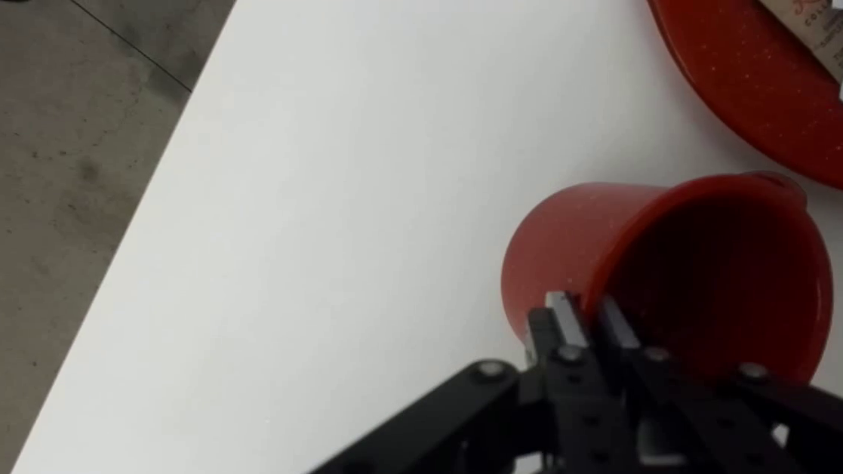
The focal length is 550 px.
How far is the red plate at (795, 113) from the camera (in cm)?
22.1
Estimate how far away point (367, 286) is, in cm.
29.8
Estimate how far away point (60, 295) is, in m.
1.475
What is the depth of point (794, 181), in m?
0.258
